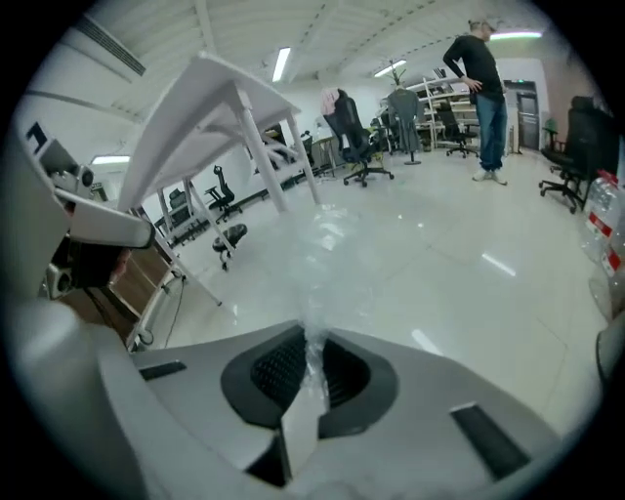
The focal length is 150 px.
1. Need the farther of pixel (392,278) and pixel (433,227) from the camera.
Checking pixel (392,278) against pixel (433,227), the farther from the camera turns out to be pixel (433,227).
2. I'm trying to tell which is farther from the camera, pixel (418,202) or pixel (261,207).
Of pixel (418,202) and pixel (261,207), the more distant from the viewpoint is pixel (261,207).
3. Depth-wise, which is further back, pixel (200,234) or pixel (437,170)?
When pixel (200,234) and pixel (437,170) are compared by camera distance, the farther is pixel (200,234).
